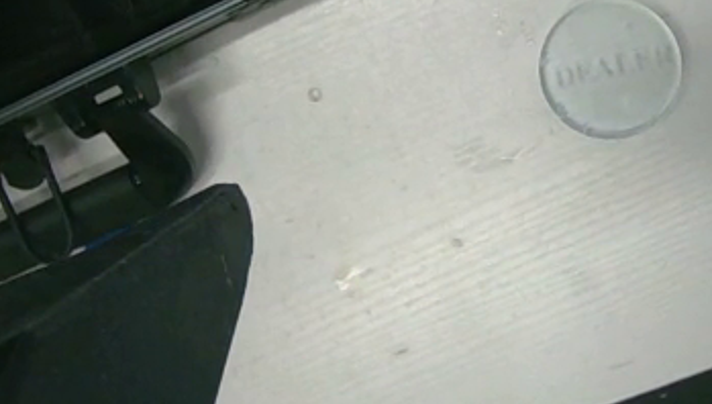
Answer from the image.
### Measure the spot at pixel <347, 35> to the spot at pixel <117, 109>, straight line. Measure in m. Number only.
0.095

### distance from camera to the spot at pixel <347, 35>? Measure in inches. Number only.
14.9

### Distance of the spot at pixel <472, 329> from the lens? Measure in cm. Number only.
39.8

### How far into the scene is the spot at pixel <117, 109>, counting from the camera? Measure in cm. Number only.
37.2

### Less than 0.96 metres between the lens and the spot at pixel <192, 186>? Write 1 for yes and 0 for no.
1

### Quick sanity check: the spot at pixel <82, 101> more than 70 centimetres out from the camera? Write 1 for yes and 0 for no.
0

